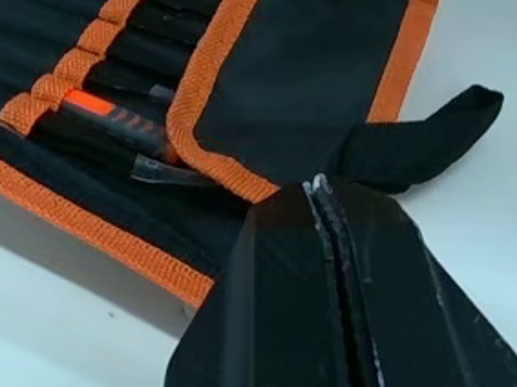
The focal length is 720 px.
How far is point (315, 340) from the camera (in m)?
0.064
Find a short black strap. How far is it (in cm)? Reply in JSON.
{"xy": [397, 156], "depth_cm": 19.5}
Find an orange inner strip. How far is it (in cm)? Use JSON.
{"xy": [28, 106], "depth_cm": 19.3}
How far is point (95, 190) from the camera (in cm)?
17.5
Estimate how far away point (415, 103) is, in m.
0.215
